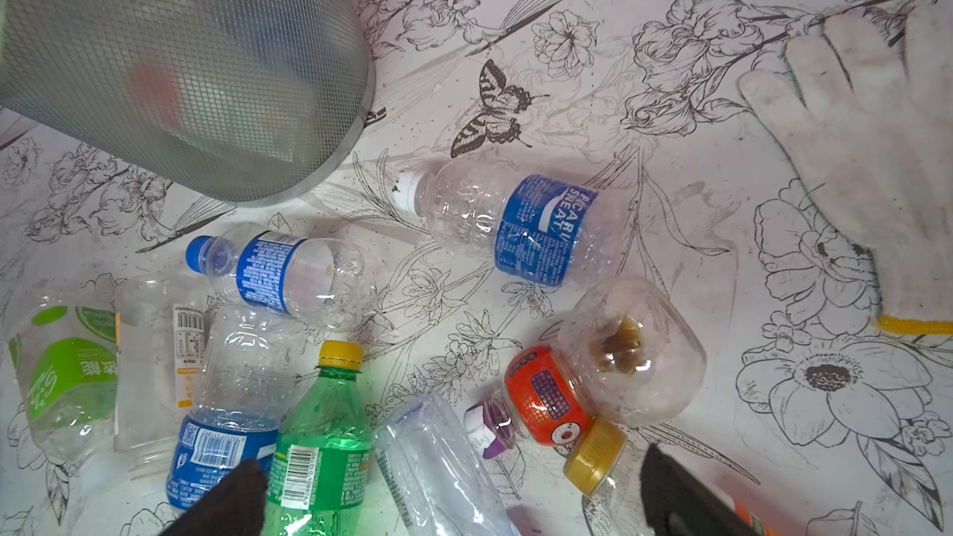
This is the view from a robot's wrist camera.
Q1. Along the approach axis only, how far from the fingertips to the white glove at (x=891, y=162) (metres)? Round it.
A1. 0.20m

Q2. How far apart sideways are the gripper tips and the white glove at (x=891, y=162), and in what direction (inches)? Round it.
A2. Right 11in

